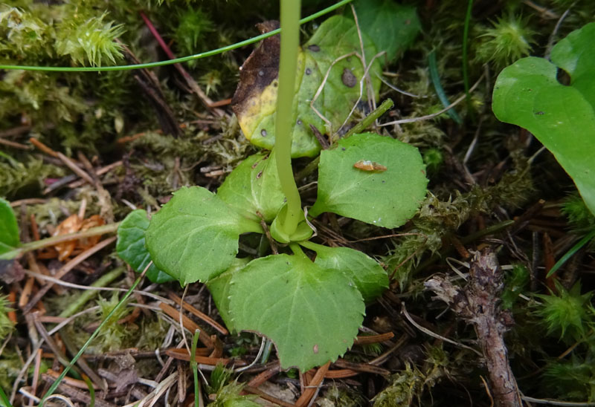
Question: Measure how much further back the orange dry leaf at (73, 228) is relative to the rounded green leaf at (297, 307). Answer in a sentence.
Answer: Along the optical axis, the orange dry leaf at (73, 228) is offset behind the rounded green leaf at (297, 307) by 3.7 centimeters.

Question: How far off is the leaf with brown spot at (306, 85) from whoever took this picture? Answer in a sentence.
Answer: Measured from the camera, the leaf with brown spot at (306, 85) is 14.9 centimeters away.

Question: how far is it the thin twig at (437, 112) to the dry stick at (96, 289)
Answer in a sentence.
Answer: The actual distance between the thin twig at (437, 112) and the dry stick at (96, 289) is close to 10.0 centimeters.

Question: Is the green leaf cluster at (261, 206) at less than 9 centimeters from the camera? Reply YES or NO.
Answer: NO

